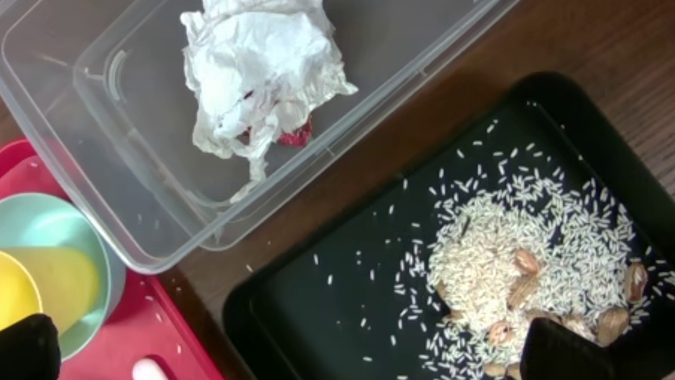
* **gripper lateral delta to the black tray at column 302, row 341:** 0.8 centimetres to the right
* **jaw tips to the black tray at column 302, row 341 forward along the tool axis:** 19.3 centimetres
